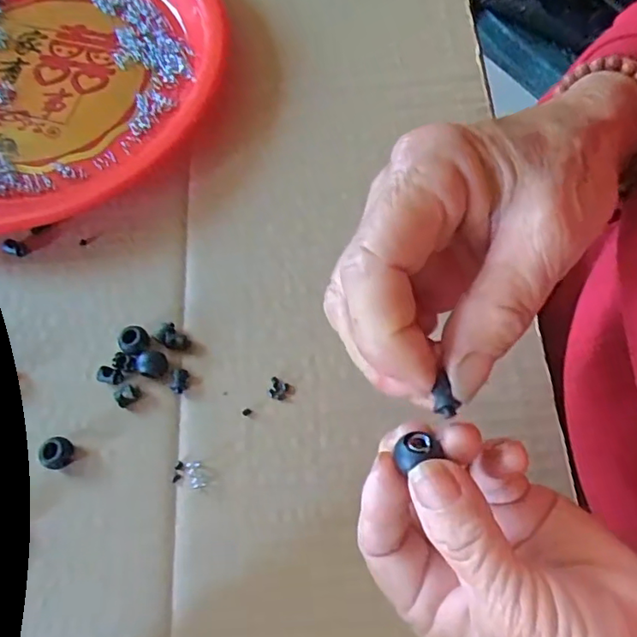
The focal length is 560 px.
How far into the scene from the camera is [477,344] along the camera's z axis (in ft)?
0.531

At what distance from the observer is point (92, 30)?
386 millimetres

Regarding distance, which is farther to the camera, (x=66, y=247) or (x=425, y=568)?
(x=66, y=247)

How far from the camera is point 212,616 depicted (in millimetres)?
253

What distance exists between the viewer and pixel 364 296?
156 mm

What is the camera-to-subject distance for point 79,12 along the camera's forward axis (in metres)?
0.395

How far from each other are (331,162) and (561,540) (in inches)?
9.53

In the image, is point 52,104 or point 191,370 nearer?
point 191,370

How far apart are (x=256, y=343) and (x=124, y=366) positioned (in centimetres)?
7.0

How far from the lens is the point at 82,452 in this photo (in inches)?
11.25

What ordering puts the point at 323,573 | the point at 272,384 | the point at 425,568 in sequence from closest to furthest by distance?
the point at 425,568, the point at 323,573, the point at 272,384

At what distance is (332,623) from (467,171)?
202 mm

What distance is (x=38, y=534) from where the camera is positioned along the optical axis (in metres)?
0.267

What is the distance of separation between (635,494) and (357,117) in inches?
10.14

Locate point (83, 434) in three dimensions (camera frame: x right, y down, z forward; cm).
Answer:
(-12.2, 6.0, 29.0)

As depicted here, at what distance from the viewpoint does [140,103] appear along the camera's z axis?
358 mm

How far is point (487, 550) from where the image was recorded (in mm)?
173

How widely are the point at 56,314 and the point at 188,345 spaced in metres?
0.078

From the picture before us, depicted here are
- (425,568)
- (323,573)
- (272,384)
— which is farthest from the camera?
(272,384)

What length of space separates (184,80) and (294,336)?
7.55 inches

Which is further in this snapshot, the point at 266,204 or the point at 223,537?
the point at 266,204

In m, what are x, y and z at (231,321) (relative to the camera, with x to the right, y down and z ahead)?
(-0.047, 0.002, 0.305)

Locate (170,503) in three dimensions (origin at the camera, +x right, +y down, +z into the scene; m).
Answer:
(-0.073, 0.091, 0.275)
